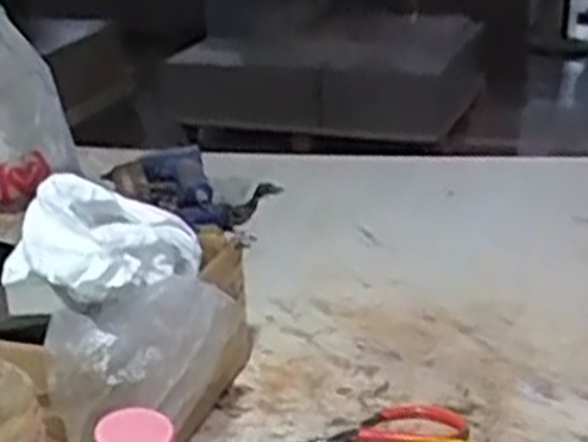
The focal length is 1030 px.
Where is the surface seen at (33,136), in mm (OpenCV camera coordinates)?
(-299, -98, 1166)

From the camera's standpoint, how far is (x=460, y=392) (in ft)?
2.912

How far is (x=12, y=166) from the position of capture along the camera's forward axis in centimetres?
112.9

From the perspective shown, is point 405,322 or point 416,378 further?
point 405,322

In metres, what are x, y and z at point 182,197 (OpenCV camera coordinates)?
(-0.136, -0.029, 1.249)

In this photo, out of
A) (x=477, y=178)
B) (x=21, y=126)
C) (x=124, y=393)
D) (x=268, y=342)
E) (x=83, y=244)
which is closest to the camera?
(x=124, y=393)

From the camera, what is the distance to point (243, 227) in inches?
50.61

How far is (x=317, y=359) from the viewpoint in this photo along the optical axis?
3.148ft

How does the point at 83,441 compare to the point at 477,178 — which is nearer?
the point at 83,441

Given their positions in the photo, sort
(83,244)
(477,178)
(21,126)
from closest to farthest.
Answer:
(83,244)
(21,126)
(477,178)

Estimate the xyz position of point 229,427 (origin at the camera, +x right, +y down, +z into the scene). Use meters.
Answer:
(-0.054, 0.175, 0.865)

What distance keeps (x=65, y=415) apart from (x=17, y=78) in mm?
560

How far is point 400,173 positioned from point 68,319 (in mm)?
674

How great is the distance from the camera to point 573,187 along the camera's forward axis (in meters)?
1.235

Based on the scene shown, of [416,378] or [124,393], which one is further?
[416,378]

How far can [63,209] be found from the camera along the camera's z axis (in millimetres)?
833

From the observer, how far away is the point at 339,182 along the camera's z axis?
1342 millimetres

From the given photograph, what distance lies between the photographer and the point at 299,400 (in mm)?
893

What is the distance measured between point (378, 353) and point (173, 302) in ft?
0.845

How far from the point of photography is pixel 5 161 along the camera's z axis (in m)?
1.124

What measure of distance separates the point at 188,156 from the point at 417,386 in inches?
21.21

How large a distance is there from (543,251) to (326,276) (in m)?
0.303

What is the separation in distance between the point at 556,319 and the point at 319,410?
25.5cm
